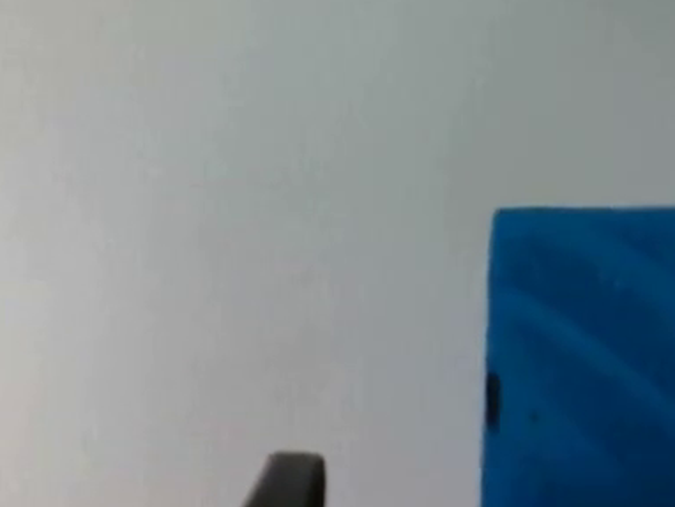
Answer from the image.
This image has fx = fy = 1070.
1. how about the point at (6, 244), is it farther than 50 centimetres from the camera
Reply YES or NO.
NO.
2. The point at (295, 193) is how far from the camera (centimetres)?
20.7 centimetres.
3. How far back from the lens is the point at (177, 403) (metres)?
0.206 metres.
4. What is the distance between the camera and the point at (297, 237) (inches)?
8.1 inches.
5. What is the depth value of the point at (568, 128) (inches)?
7.6 inches.
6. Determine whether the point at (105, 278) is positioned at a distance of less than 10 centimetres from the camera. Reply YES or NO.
NO.
